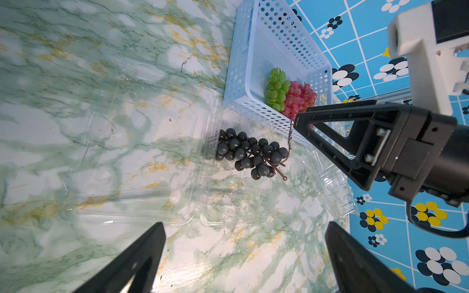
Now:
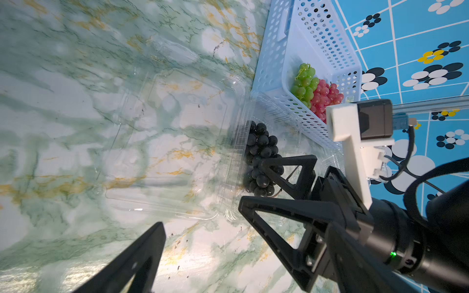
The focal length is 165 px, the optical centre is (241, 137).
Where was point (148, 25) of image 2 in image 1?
[112, 50]
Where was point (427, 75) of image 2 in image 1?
[393, 67]
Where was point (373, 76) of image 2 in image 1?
[345, 73]
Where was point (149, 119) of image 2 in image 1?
[119, 137]
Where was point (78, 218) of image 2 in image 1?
[52, 240]
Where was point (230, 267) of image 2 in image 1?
[216, 271]
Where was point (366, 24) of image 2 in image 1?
[330, 26]
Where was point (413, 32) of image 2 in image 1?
[373, 29]
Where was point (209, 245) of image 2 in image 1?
[192, 252]
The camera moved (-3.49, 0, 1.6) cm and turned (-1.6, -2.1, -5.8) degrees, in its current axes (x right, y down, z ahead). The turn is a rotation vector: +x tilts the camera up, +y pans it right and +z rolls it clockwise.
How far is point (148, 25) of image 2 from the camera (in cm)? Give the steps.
Same point in image 1: (112, 50)
Lens distortion: small, but non-square pixels can throw off triangulation
Depth ≈ 19.9 cm
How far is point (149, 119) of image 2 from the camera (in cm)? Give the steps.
Same point in image 1: (119, 137)
Lens distortion: small
Corrected for the turn = (119, 137) rotated by (1.6, 2.1, 5.8) degrees = (129, 121)
Parallax in x = 129 - 149 = -20 px
Pixels from centre = 129 - 241 = -112 px
Depth = (focal length * move right - pixels from centre * move ahead) / parallax = (165 * (-3.49) - (-112) * 1.6) / (-20) = (-575.85 - (-179.2)) / (-20) = -396.65 / (-20) = 19.8 cm
